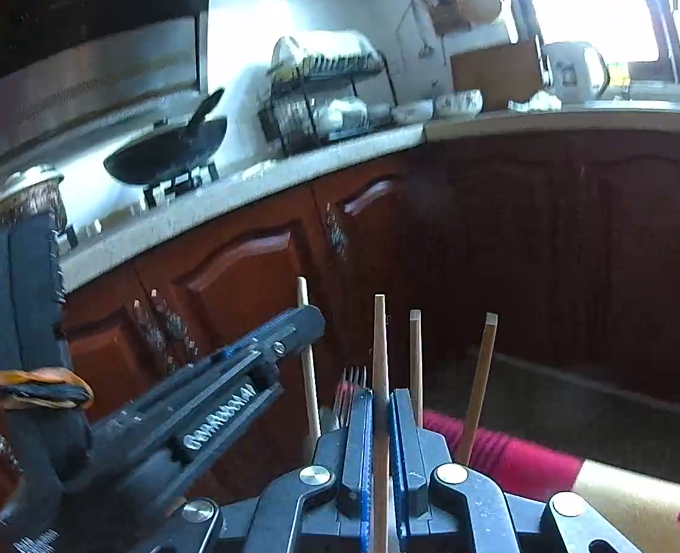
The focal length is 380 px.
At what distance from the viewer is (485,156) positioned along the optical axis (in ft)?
2.786

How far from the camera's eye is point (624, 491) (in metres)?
0.180

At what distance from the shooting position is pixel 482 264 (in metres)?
1.001

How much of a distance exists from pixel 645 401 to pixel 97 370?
4.165 ft

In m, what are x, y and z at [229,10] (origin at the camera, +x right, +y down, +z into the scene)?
(-0.427, -0.987, 1.091)

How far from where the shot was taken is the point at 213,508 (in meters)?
0.065

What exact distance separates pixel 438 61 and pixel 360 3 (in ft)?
1.612

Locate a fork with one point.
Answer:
(354, 386)

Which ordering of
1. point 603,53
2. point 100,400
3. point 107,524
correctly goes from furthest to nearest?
1. point 603,53
2. point 100,400
3. point 107,524

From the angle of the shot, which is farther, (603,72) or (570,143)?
(603,72)

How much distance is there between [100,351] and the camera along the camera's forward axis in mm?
555

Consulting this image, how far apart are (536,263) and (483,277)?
0.180 metres

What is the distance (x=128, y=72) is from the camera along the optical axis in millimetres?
858

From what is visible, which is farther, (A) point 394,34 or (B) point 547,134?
(A) point 394,34

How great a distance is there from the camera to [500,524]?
0.188 feet

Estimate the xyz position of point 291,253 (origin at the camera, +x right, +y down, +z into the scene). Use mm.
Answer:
(-102, -48, 779)

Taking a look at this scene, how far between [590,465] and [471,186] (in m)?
0.818

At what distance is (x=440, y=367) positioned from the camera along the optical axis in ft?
3.859
